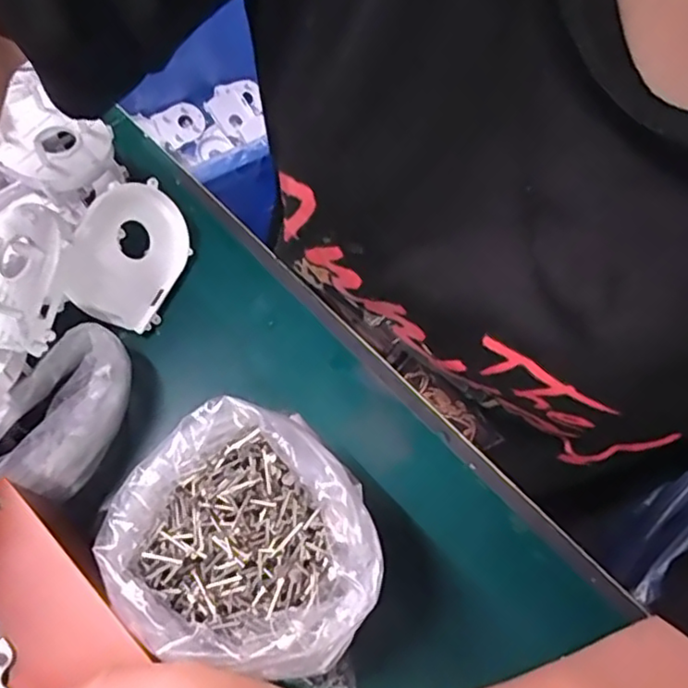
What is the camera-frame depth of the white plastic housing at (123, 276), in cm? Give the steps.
Edges: (157, 182), (82, 310)
Physical span parallel to the image plane ≈ 9.0 cm
Span in the image = √((157 - 82)² + (310 - 182)²) = 148 px
Focal length ≈ 620 px
Distance = focal length × physical span / span in the image = 620 × 9.0 / 148 = 37.7 cm
